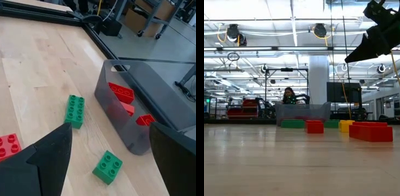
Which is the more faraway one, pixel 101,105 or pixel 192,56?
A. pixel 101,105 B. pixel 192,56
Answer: B. pixel 192,56
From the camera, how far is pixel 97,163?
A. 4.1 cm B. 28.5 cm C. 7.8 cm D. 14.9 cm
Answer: B. 28.5 cm
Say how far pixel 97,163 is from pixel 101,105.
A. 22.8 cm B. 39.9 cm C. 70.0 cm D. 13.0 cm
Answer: D. 13.0 cm
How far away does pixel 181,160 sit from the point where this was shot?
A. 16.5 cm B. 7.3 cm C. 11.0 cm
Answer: B. 7.3 cm
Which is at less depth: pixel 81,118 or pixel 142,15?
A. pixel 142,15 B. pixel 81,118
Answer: B. pixel 81,118
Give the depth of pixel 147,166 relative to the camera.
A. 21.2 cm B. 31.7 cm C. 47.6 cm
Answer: B. 31.7 cm
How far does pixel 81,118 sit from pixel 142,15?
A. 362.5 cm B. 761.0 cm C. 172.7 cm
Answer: A. 362.5 cm
